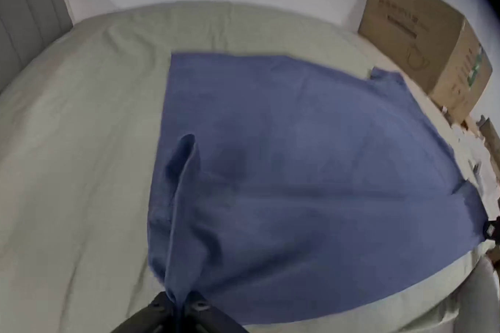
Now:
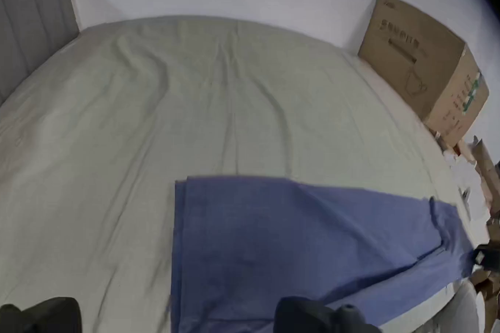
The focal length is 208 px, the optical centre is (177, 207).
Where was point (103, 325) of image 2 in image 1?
[78, 297]
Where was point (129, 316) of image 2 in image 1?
[103, 287]
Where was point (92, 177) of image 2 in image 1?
[75, 150]
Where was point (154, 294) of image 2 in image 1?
[130, 261]
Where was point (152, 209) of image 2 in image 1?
[132, 175]
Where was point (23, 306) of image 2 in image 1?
[5, 280]
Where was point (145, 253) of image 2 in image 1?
[123, 219]
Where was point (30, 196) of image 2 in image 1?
[17, 175]
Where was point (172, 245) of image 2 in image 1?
[151, 210]
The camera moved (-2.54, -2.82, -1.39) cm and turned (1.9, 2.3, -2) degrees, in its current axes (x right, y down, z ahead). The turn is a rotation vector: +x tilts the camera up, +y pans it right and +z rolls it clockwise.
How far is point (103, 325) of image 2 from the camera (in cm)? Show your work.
In image 1: (78, 297)
Lens distortion: too large to triangulate
Depth: about 15.7 cm
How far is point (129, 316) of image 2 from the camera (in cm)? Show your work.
In image 1: (103, 287)
Lens distortion: too large to triangulate
Depth: about 16.2 cm
